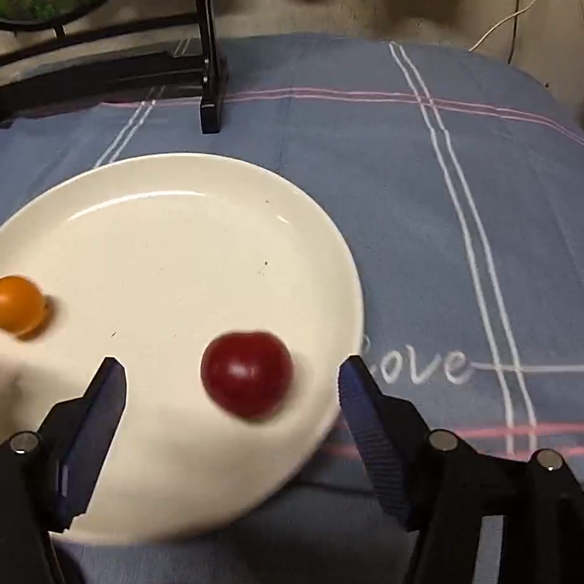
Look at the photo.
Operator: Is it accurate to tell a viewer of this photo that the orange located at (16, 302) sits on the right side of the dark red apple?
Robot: no
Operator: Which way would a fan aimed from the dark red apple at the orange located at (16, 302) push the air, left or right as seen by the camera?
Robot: left
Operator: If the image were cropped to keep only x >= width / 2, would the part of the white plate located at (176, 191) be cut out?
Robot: yes
